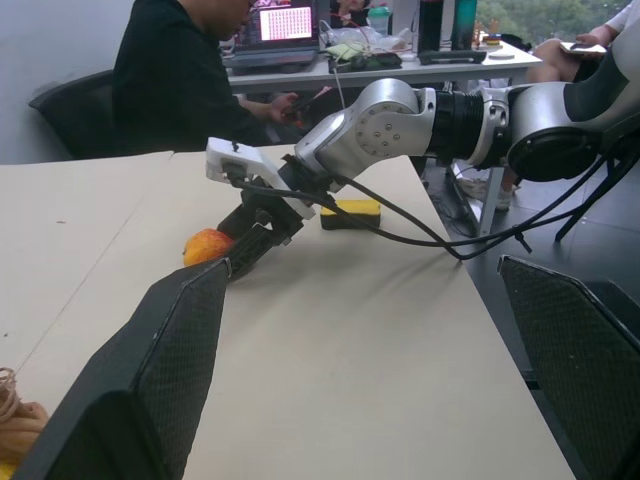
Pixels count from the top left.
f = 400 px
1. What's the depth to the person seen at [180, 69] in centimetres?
It's 86.4 centimeters away.
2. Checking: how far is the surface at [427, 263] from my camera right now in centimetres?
Its depth is about 40.9 centimeters.
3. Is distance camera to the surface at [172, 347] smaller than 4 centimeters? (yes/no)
No
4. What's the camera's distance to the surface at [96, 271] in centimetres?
The surface at [96, 271] sits about 44.8 centimeters away.
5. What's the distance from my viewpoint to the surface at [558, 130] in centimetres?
Depth: 30.5 centimeters.
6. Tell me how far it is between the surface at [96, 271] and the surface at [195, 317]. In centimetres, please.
Around 43.8 centimeters, point to point.
